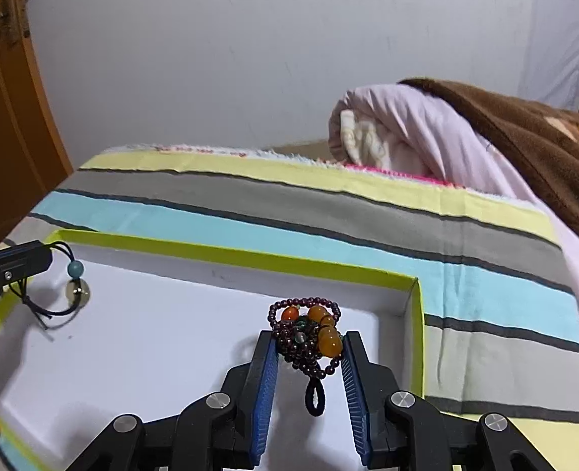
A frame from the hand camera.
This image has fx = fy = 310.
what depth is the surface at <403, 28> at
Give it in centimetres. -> I'd say 97.0 centimetres.
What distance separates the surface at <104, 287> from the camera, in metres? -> Looks like 0.200 metres.
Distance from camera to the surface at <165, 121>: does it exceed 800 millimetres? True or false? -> true
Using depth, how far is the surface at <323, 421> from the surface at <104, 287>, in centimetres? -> About 17.8 centimetres.
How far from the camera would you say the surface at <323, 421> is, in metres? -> Close to 0.127 metres.
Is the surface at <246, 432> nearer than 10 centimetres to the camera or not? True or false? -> true
